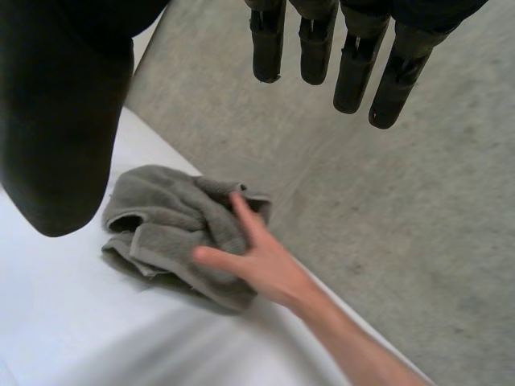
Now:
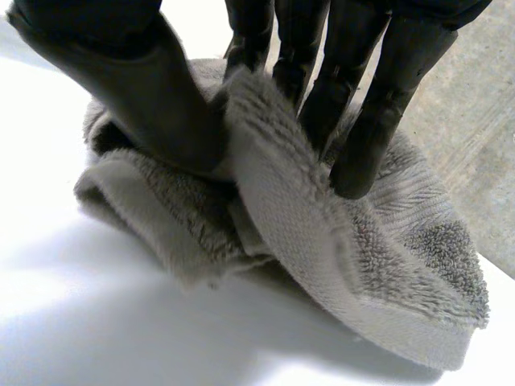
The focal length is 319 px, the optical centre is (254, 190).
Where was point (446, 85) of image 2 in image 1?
[275, 148]
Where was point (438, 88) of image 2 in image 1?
[271, 149]
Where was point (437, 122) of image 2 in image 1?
[271, 172]
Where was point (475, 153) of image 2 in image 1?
[291, 194]
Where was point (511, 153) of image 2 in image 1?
[309, 194]
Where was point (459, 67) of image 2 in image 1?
[282, 137]
